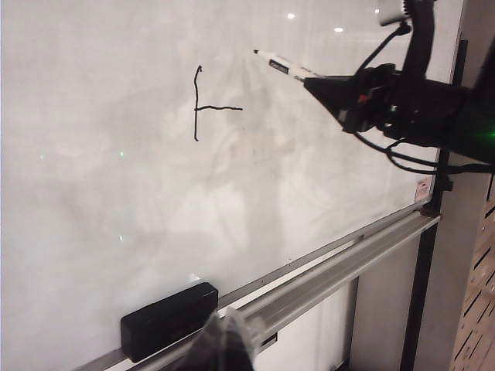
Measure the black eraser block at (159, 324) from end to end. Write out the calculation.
Physical size: about 12.7 cm
Edges: (122, 343), (217, 295)
Size in pixels = sqrt((217 - 122)^2 + (343 - 295)^2) = 106 px
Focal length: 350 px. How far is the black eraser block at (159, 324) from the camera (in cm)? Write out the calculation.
Depth = focal length * physical size / size in pixels = 350 * 12.7 / 106 = 41.9 cm
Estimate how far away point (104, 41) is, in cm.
32.1
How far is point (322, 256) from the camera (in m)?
0.716
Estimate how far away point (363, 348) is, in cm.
150.0
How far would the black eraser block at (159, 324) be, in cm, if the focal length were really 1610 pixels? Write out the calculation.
Depth = focal length * physical size / size in pixels = 1610 * 12.7 / 106 = 192.9 cm
